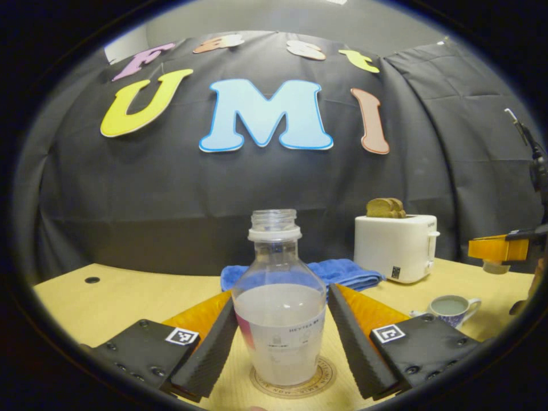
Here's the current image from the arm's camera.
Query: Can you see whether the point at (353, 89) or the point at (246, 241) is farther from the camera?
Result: the point at (353, 89)
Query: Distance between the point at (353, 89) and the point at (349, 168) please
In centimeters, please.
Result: 40.2 centimetres
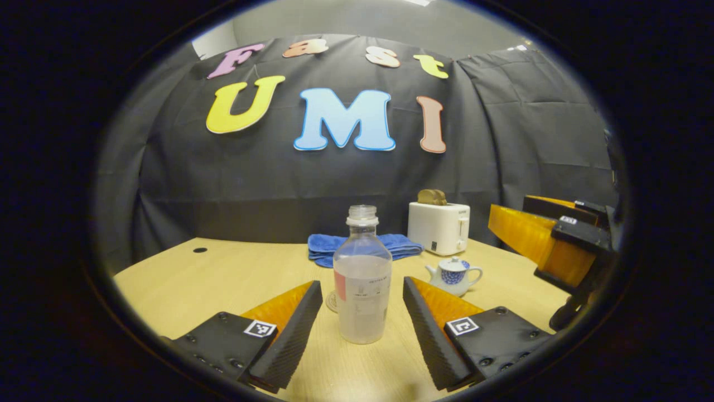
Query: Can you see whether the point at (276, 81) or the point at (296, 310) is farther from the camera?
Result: the point at (276, 81)
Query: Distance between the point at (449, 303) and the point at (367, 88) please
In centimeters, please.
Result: 79.4 centimetres
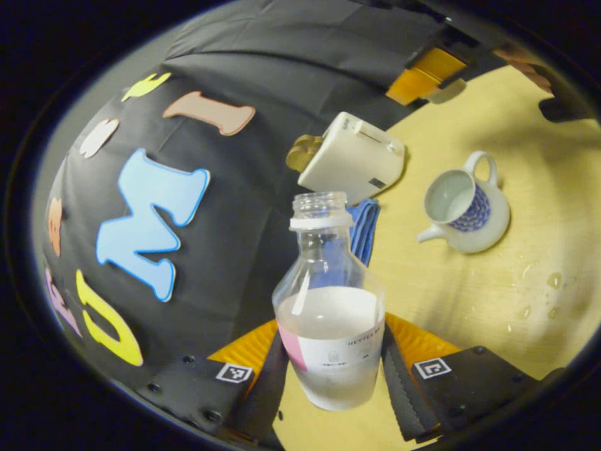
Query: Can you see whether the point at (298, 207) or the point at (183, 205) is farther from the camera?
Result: the point at (183, 205)
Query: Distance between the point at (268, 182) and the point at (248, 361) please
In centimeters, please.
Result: 44.6 centimetres
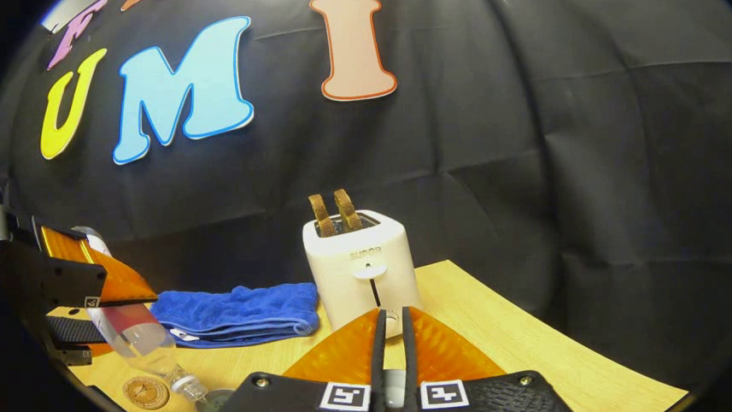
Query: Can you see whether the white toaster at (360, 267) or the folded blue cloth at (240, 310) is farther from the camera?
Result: the folded blue cloth
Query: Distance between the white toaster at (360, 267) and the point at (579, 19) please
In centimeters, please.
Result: 55.1 centimetres
